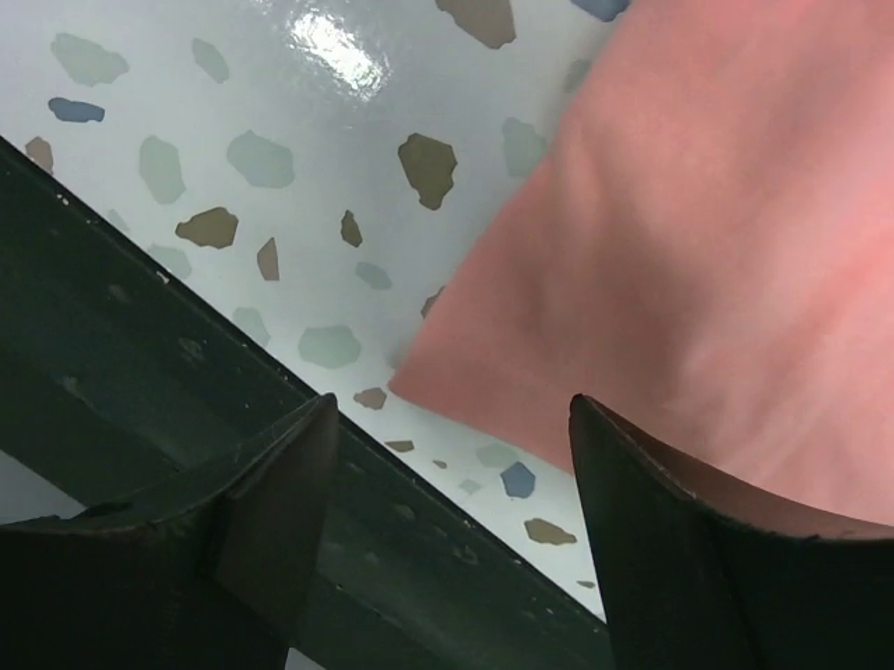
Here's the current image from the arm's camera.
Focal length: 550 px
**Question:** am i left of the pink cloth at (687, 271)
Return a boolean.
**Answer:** true

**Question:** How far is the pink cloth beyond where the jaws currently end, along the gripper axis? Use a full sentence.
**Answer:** Depth-wise, along the approach, the pink cloth lies in front of the fingers by 2.8 centimetres.

